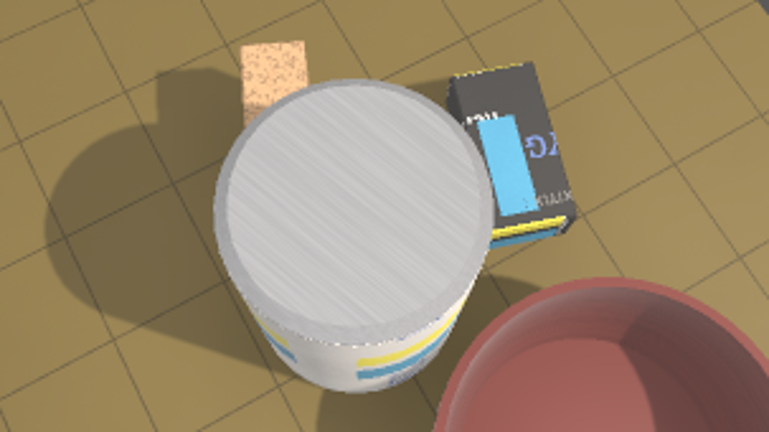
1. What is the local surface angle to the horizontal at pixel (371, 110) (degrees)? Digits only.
0
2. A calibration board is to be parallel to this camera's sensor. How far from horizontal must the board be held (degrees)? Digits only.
17
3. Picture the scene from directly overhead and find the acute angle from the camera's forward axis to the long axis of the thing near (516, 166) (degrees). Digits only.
15
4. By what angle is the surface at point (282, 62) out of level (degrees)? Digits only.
0
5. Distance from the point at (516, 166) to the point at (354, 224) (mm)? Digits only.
114
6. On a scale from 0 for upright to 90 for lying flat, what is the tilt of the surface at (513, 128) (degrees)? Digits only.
90
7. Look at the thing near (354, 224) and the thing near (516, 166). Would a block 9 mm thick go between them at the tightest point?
yep
